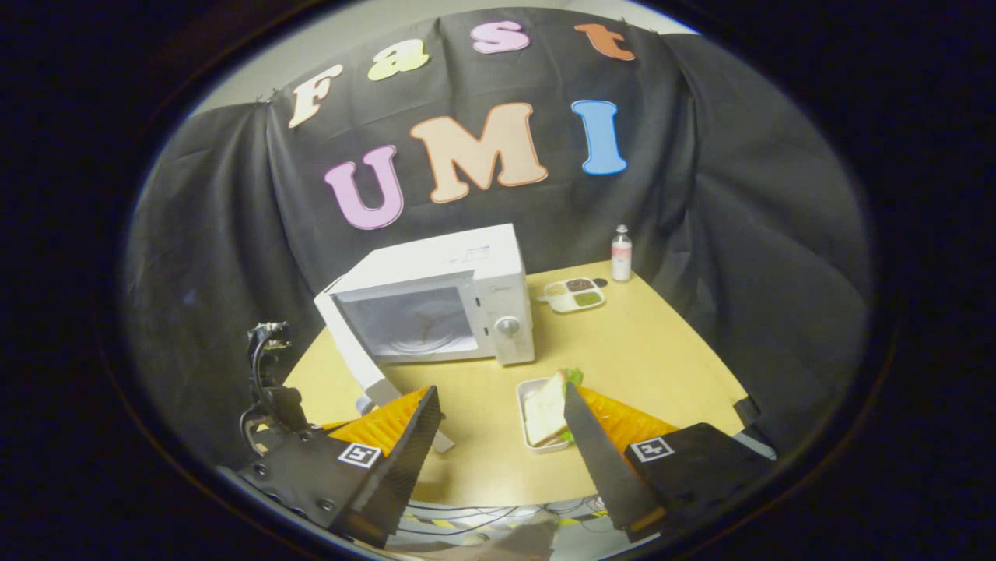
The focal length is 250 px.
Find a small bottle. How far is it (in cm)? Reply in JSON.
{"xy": [621, 253], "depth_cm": 70.7}
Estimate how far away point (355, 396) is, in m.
0.49
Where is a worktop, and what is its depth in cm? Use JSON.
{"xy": [654, 351], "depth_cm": 46.8}
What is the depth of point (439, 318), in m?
0.68
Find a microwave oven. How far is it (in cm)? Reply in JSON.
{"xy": [436, 300], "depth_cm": 75.2}
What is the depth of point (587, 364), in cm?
49.3
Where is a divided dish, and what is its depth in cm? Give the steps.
Position in the image: (573, 294)
Endpoints: (542, 300), (602, 290)
Span in the image = √((602 - 542)² + (300 - 290)²) = 61 px
Real span ≈ 18.9 cm
Depth = focal length · real span / span in the image = 250 · 18.9 / 61 = 77.5 cm
